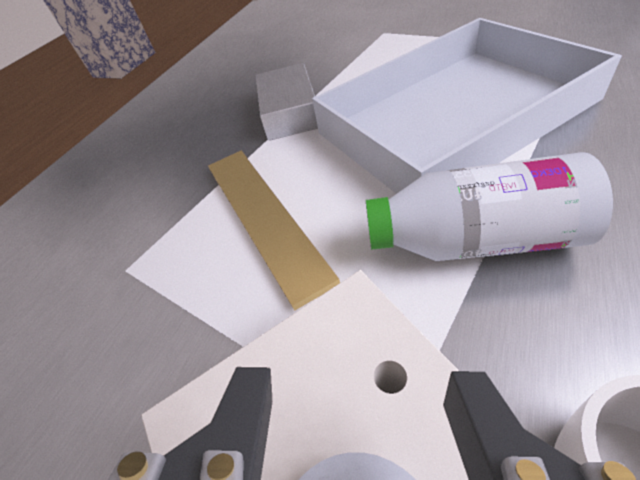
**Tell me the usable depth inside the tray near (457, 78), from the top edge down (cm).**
3.2

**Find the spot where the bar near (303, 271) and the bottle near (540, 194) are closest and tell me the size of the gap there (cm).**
2.6

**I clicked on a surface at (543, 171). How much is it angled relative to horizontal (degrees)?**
2

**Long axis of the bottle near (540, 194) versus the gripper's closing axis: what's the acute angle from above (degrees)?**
1

